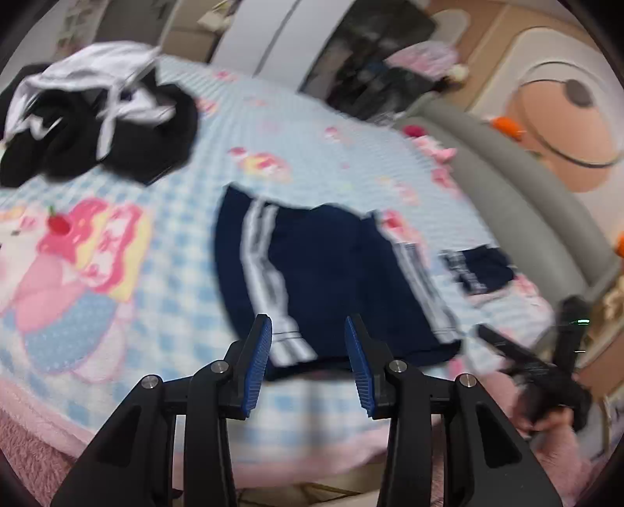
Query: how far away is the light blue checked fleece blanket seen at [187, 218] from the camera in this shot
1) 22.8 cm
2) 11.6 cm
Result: 1)
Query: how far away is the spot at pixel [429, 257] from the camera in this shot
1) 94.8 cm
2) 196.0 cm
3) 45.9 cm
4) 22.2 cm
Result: 3)
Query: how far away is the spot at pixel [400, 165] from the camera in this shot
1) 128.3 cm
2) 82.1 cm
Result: 2)
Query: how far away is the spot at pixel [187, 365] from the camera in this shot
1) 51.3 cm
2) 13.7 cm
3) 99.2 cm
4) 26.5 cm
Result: 2)
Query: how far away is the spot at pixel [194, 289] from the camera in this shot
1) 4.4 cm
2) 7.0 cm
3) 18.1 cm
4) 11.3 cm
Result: 3)
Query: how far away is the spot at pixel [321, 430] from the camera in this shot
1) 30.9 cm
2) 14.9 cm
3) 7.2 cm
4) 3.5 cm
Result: 2)
